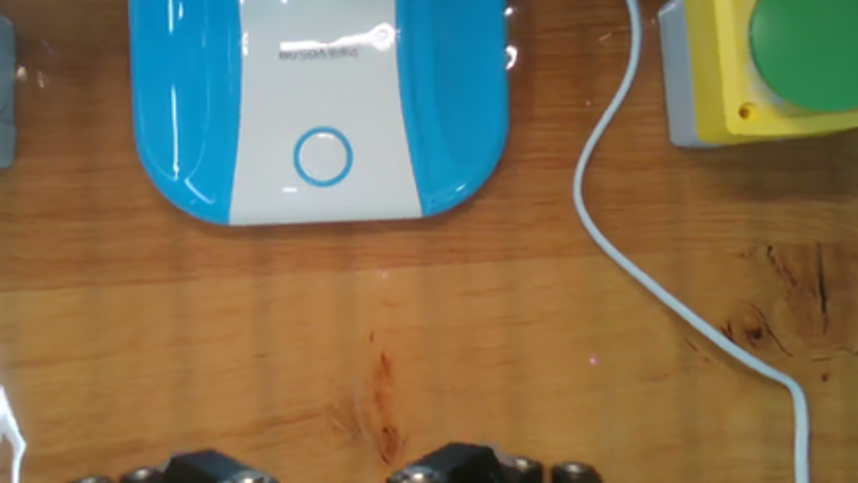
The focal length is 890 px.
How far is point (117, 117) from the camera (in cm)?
42.2
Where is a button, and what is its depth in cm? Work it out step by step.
Position in the image: (324, 150)
Endpoints: (294, 157), (352, 157)
Span in pixels = 352 − 294 = 58 px
Real span ≈ 2.5 cm
Distance = focal length × real span / span in pixels = 890 × 2.5 / 58 = 38.4 cm
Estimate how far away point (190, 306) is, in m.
0.420
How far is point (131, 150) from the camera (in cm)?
42.2
